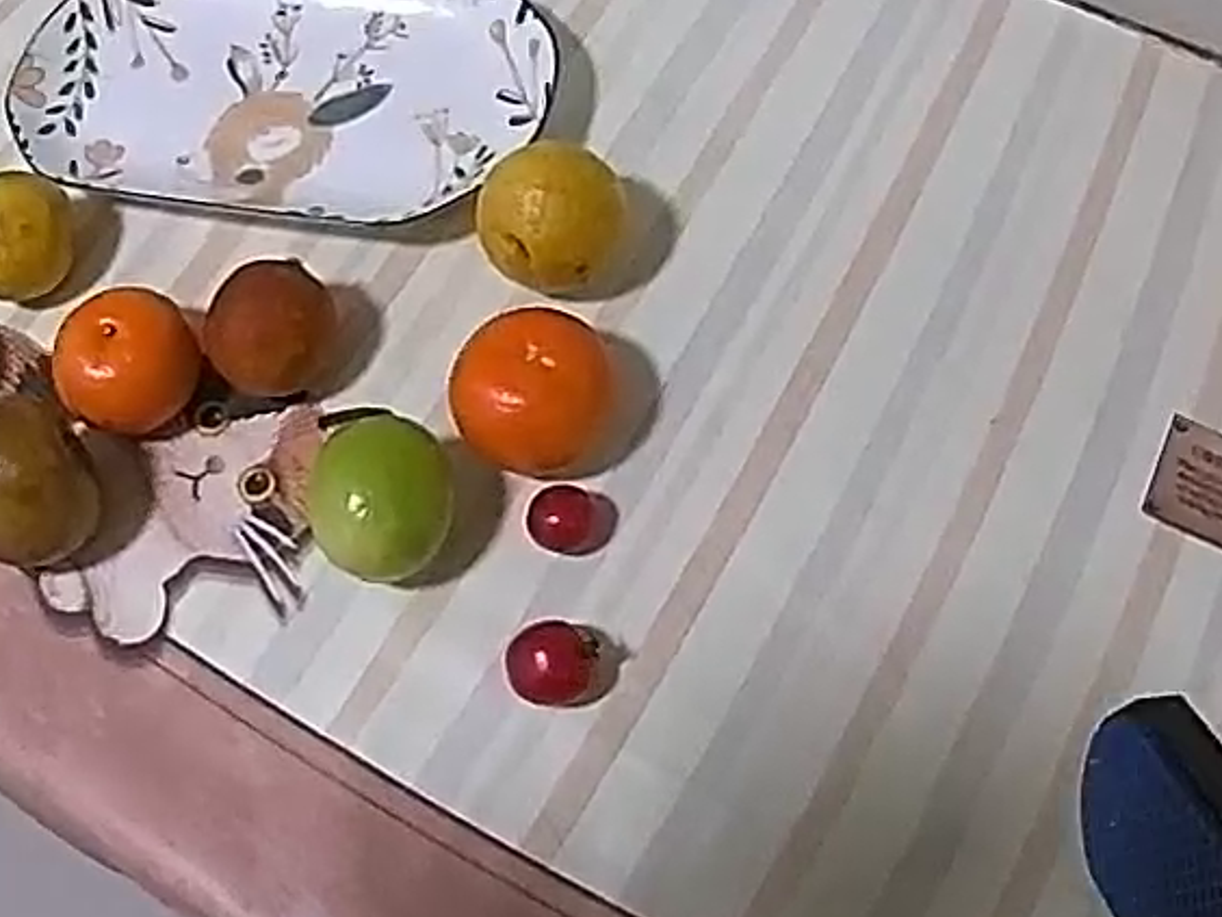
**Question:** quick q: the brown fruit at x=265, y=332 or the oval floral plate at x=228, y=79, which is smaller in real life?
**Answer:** the brown fruit

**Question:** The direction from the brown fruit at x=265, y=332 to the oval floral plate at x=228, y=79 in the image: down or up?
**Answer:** up

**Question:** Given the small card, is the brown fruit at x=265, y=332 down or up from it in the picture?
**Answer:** up

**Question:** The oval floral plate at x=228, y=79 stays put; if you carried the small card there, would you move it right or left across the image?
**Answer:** left

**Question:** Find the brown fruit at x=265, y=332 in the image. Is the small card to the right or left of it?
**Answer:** right

